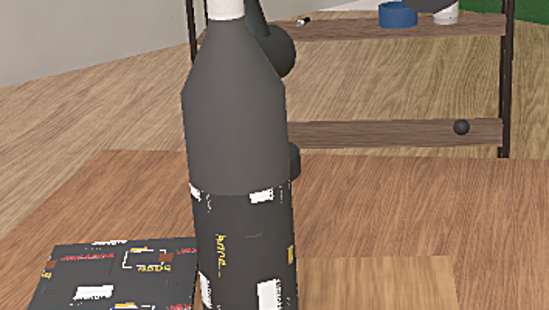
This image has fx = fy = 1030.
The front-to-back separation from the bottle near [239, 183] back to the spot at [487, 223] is 290 mm.
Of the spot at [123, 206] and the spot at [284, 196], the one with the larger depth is the spot at [123, 206].
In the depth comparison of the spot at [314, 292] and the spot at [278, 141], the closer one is the spot at [278, 141].
